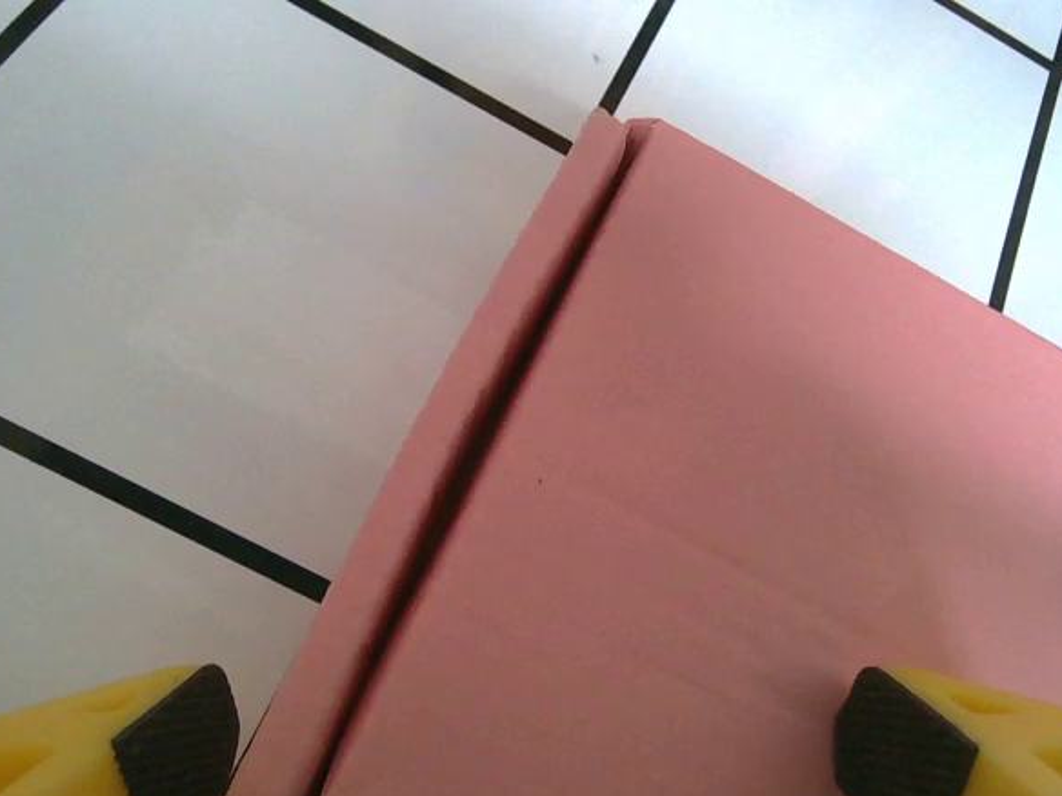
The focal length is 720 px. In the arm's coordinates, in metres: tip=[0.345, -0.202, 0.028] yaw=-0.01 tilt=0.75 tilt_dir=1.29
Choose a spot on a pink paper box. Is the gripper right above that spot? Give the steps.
Pink paper box: pixel (728, 462)
Spot straight below the gripper: (540, 701)
Error right in the picture: about 0.022 m
Error up in the picture: about 0.029 m
Picture right, in the arm's axes = (cos(yaw), sin(yaw)) = (cos(-0.01), sin(-0.01)) = (1.000, -0.010)
Picture up, in the arm's axes = (-sin(yaw), cos(yaw)) = (0.010, 1.000)
Move = error right * picture right + error up * picture up = 0.022 * (1.000, -0.010) + 0.029 * (0.010, 1.000) = (0.022, 0.029) m
Goal = tip + move = (0.345, -0.202) + (0.022, 0.029) = (0.367, -0.173) m
Length of the move = sqrt(0.022^2 + 0.029^2) = 0.036 m
Lined up (within 0.02 m)? 0.036 >= 0.02, so no
